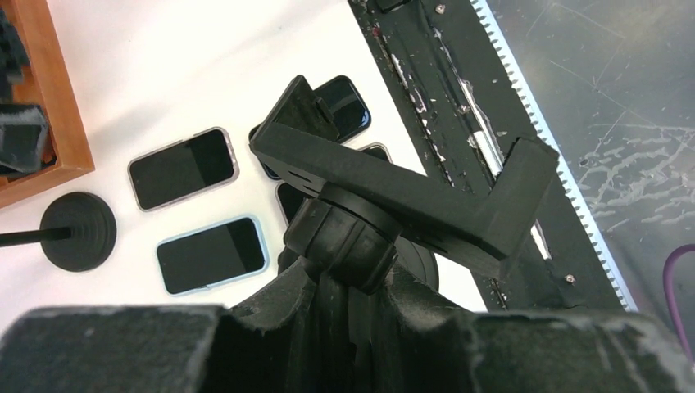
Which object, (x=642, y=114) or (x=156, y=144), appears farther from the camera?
(x=156, y=144)

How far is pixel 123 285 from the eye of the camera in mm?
488

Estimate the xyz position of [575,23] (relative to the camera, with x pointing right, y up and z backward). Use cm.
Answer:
(25.6, 20.1, -40.3)

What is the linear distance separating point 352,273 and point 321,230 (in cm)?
1.5

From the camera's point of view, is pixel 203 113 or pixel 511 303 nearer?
pixel 511 303

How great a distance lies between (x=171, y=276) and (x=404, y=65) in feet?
1.328

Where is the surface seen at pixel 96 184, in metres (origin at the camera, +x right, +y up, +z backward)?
(-0.365, 0.019, -0.499)

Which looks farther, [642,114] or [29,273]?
[29,273]

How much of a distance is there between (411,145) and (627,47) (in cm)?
26.2

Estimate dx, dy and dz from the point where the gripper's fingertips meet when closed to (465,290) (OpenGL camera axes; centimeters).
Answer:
(13.5, -9.1, -26.9)

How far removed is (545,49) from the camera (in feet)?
1.340

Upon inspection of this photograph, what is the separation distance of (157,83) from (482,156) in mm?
443

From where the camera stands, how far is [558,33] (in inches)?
16.00

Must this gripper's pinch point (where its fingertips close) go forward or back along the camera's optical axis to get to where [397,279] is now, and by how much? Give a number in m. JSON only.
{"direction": "back", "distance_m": 0.055}

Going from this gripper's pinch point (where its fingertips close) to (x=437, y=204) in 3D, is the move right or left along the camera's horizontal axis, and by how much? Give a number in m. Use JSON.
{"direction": "right", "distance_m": 0.022}

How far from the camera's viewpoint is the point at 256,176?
0.461m

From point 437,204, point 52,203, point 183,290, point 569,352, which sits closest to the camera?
point 569,352

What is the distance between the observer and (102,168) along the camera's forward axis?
1.634 feet

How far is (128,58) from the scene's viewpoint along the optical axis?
49.6 centimetres

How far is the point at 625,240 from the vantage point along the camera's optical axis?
1.280 feet

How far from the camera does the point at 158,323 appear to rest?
0.034 m

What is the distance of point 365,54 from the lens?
1.454ft

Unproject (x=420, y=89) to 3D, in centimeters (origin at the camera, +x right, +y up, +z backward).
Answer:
(8.2, 13.2, -43.2)

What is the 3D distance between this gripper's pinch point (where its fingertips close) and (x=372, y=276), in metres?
0.055

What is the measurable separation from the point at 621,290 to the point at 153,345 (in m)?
0.486

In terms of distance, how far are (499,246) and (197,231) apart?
455 mm

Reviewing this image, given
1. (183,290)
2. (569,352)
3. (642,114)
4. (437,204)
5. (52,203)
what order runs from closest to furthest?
1. (569,352)
2. (437,204)
3. (642,114)
4. (183,290)
5. (52,203)
